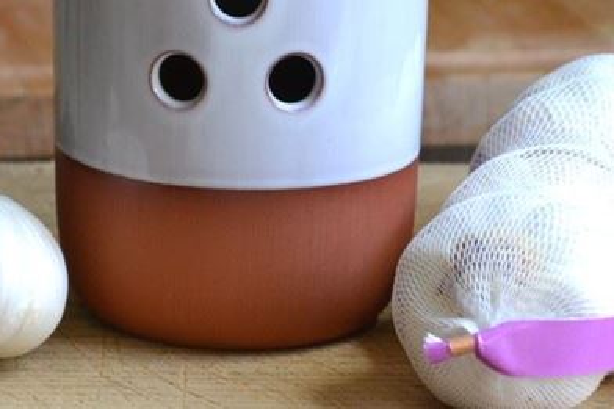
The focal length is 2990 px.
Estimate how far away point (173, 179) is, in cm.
75.4
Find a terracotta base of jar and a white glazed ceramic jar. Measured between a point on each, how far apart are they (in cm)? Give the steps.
Terracotta base of jar: at (232, 256), depth ≈ 75.8 cm
White glazed ceramic jar: at (238, 5), depth ≈ 76.1 cm
Gap in the image plane ≈ 6.4 cm
Depth gap = 76.1 - 75.8 = 0.3 cm
Total distance = √(gap in the image plane² + depth gap²) = √(6.4² + 0.3²) = 6.4 cm
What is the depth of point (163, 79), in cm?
76.7
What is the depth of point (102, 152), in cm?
76.4
